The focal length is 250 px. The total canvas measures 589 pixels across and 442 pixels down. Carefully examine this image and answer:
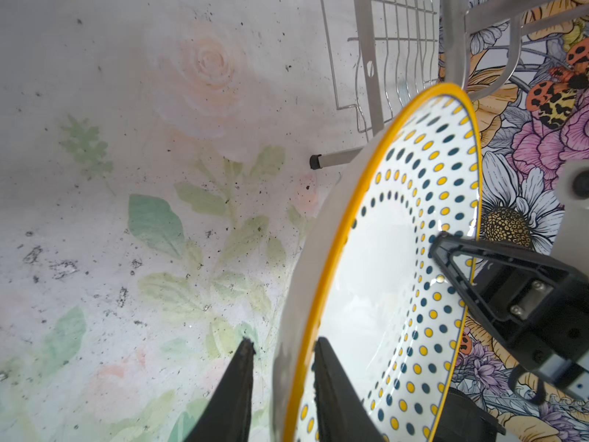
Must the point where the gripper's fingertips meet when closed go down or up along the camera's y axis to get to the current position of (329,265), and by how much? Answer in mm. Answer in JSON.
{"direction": "up", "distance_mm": 37}

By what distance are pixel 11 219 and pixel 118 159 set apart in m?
0.059

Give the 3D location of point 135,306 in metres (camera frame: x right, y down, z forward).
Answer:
(-0.111, 0.056, 0.170)

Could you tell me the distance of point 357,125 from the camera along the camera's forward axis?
347mm

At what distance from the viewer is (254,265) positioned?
9.51 inches

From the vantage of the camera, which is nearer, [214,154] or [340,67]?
[214,154]

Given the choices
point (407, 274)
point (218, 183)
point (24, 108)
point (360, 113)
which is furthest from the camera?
point (360, 113)

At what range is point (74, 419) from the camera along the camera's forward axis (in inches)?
5.97

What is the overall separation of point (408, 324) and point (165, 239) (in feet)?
0.635

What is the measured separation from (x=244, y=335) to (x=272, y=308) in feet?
0.126

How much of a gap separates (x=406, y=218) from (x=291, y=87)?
7.02 inches

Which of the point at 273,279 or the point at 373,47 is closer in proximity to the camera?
the point at 373,47

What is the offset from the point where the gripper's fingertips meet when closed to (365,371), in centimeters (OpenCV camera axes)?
(4.8, 3.9, 6.3)

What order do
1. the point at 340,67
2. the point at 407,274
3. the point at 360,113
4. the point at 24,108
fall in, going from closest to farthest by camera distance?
the point at 24,108
the point at 407,274
the point at 340,67
the point at 360,113

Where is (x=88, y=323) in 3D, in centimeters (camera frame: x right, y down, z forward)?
(-13.0, 6.0, 15.2)

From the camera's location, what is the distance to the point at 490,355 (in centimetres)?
63.6

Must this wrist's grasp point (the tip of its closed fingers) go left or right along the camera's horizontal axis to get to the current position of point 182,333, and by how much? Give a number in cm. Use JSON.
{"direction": "left", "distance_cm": 8.4}

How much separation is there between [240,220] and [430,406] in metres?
0.197

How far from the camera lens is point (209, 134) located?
20.0cm

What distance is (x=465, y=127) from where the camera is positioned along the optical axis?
141 millimetres

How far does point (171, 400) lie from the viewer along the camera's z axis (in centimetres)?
19.3

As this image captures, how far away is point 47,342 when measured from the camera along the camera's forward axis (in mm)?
140

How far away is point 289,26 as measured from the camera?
0.253 m

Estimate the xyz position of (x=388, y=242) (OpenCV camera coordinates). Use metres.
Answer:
(0.058, 0.012, 0.157)

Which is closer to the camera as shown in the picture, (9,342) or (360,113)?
(9,342)

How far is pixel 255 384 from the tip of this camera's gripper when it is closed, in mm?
192

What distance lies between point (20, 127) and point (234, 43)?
0.160m
